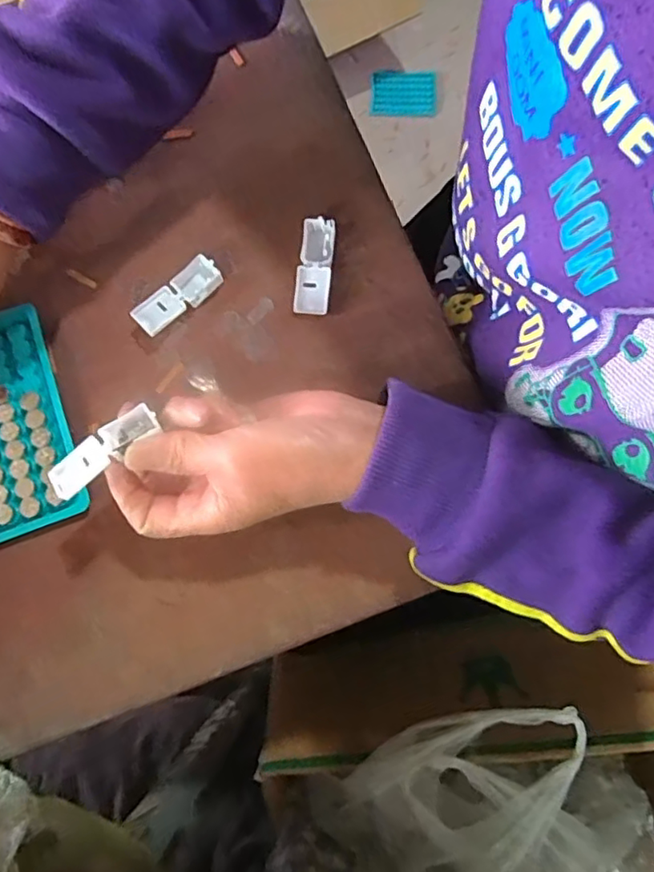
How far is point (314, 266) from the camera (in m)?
0.34
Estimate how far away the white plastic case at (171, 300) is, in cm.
34.6
